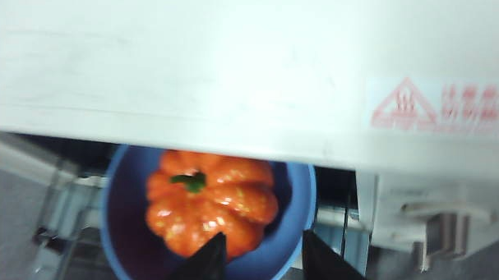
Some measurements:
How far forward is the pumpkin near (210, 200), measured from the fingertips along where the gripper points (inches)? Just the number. 3.3
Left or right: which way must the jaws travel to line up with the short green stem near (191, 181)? left
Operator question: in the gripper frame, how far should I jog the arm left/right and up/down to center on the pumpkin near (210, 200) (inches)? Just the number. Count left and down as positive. (1.2, 1.1)
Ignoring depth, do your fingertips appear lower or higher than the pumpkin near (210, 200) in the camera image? lower
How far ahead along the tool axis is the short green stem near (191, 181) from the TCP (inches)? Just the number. 3.5
